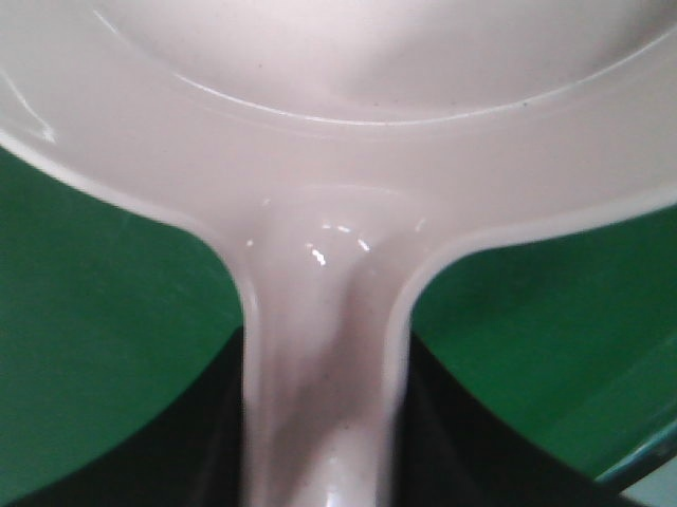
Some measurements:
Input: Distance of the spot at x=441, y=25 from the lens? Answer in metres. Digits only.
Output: 0.115
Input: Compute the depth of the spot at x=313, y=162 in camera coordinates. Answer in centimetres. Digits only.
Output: 12.9
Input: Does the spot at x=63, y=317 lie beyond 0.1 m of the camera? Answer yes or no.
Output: yes
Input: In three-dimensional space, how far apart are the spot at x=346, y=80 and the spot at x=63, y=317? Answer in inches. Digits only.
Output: 6.1
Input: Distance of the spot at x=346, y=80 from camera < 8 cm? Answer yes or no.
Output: no
